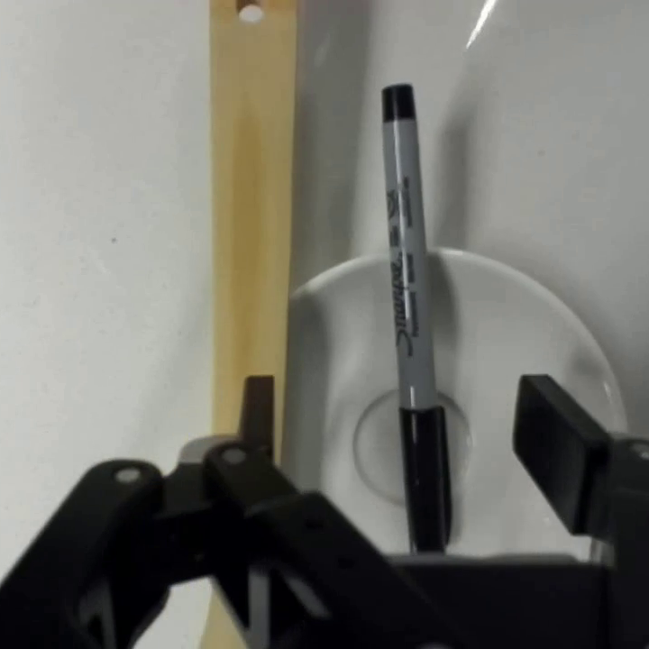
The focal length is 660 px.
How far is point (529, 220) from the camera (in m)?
0.206
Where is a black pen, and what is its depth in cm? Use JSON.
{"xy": [409, 297], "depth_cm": 18.3}
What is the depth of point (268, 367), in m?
0.184
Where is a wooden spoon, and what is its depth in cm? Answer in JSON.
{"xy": [251, 224], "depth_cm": 18.0}
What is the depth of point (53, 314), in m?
0.209
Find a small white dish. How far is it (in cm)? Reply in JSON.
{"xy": [536, 315], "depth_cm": 19.4}
